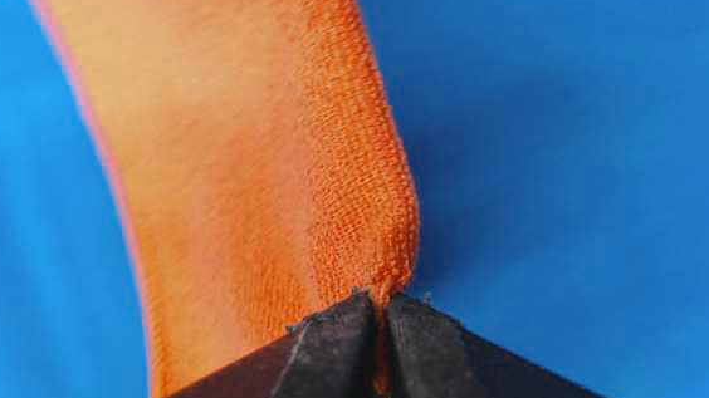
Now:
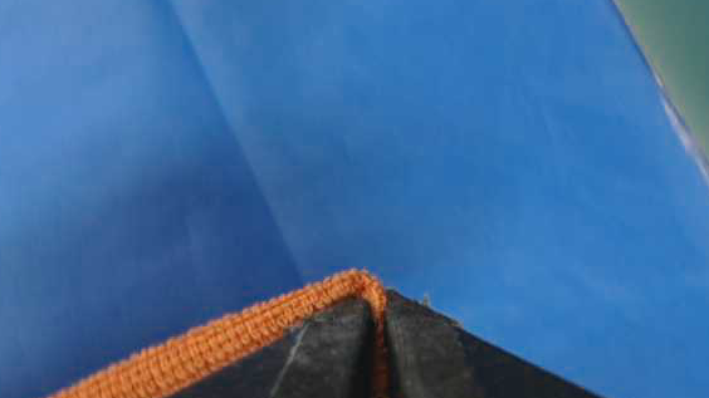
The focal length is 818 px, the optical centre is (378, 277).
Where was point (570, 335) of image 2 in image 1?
out of view
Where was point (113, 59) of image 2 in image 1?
out of view
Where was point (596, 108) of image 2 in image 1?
out of view
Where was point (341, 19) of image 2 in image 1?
out of view
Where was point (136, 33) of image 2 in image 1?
out of view
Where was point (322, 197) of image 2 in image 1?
out of view
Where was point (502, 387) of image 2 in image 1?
on the gripper
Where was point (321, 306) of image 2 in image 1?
moved
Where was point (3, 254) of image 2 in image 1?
out of view
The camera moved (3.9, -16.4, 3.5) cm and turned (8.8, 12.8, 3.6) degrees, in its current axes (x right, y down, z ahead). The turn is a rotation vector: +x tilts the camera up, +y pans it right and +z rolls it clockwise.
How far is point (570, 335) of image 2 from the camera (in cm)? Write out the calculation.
Same point in image 1: out of view, so can't triangulate
Estimated depth ≈ 30.7 cm
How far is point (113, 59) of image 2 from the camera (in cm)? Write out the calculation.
Same point in image 1: out of view, so can't triangulate
Estimated depth ≈ 31.3 cm
